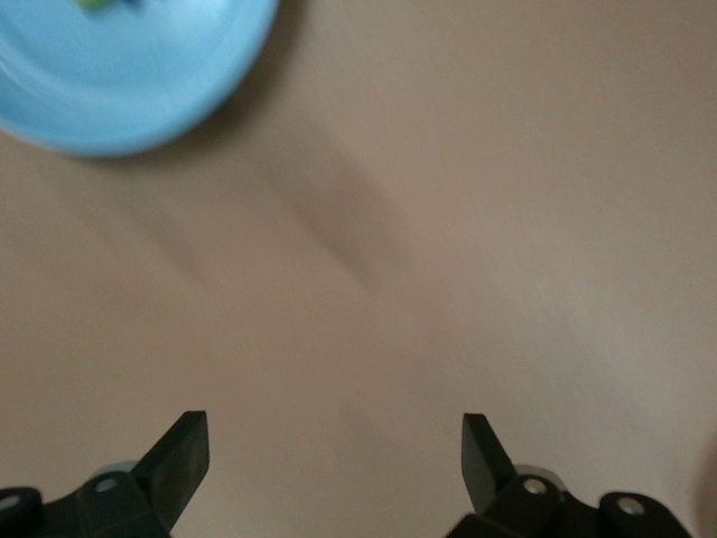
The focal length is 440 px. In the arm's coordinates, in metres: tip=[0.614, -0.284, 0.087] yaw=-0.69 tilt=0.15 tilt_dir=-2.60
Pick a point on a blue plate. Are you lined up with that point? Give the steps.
Blue plate: pixel (108, 81)
Spot straight below the gripper: (352, 343)
Error right in the picture ≈ -0.120 m
Error up in the picture ≈ 0.145 m
Picture right, in the arm's axes = (cos(yaw), sin(yaw)) = (cos(-0.69), sin(-0.69)) = (0.771, -0.637)
Picture up, in the arm's axes = (-sin(yaw), cos(yaw)) = (0.637, 0.771)
Move = error right · picture right + error up · picture up = -0.120 · (0.771, -0.637) + 0.145 · (0.637, 0.771) = (0.000, 0.188) m
Target = tip + move = (0.614, -0.284) + (0.000, 0.188) = (0.614, -0.096) m
Length of the move = √(0.000² + 0.188²) = 0.188 m
Lined up (within 0.02 m)? 0.188 ≥ 0.02, so no
